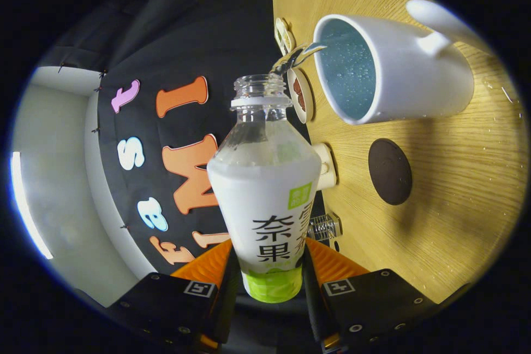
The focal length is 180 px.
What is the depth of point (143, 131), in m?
0.70
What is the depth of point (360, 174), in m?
0.32
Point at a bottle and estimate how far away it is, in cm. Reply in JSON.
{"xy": [266, 195], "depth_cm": 7.5}
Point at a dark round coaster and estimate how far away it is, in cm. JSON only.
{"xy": [389, 171], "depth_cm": 21.9}
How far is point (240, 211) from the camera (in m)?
0.08
